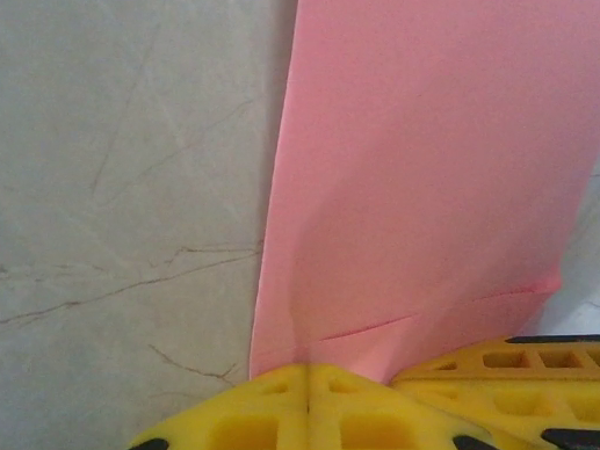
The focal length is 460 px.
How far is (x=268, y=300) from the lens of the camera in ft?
0.269

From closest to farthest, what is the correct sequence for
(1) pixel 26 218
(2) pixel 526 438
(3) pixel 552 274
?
(1) pixel 26 218
(2) pixel 526 438
(3) pixel 552 274

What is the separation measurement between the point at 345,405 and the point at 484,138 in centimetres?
6.0

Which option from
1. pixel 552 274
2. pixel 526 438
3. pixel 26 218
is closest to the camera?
pixel 26 218

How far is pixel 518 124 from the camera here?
0.097 m

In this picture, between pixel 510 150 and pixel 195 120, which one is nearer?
pixel 195 120

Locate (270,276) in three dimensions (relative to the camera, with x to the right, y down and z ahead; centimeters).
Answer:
(-0.5, 0.9, 8.0)

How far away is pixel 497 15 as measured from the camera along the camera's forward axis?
0.271ft

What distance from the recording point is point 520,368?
0.342 ft

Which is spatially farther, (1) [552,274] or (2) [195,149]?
(1) [552,274]

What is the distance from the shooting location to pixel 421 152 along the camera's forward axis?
8.6 centimetres

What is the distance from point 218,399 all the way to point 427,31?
0.071 meters

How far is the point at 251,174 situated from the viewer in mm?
71

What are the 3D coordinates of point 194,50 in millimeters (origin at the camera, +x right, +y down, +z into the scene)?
(-14, -23, 60)

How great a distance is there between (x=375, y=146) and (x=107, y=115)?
0.044 metres

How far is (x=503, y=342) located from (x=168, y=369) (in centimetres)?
8.8

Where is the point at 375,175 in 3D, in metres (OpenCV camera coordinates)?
(0.014, -0.009, 0.083)

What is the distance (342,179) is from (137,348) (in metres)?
0.044

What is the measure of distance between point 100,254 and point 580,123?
112mm

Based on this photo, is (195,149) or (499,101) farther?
(499,101)

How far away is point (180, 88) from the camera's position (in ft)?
0.201

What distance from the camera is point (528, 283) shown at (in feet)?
0.411

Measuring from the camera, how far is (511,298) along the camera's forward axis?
122mm
